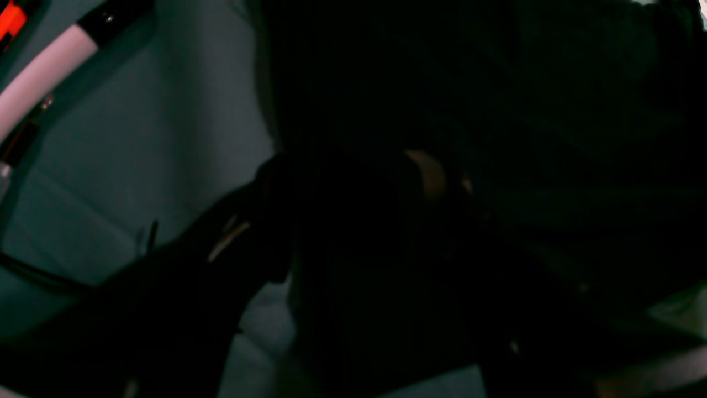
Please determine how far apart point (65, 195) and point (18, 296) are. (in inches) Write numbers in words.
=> two inches
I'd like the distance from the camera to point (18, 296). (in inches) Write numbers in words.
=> five inches
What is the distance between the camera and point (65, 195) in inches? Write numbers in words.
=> six inches
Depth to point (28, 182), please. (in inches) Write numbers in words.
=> six inches
